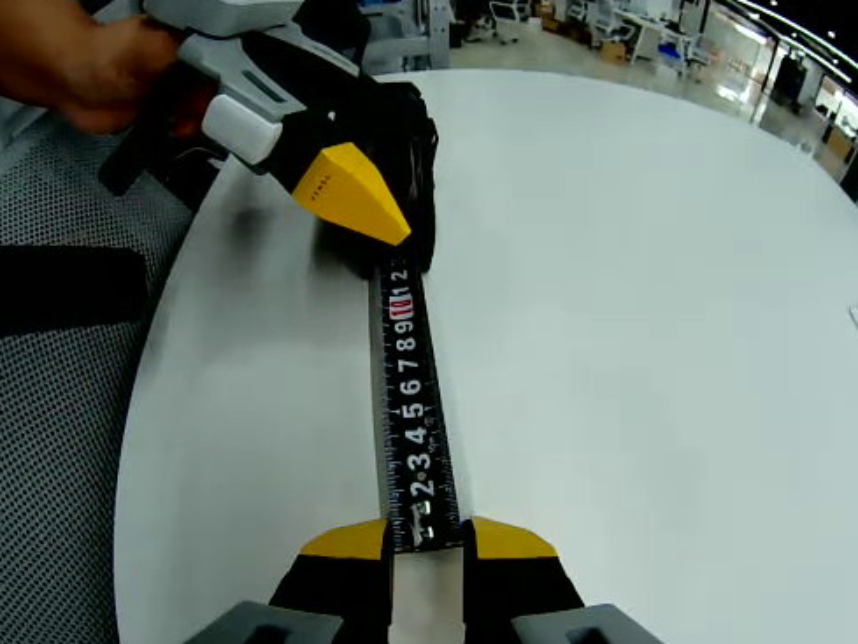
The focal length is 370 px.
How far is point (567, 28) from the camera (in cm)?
316.4
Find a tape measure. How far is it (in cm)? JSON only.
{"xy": [421, 504], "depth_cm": 11.0}
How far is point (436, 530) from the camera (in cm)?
10.4
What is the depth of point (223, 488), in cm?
13.2
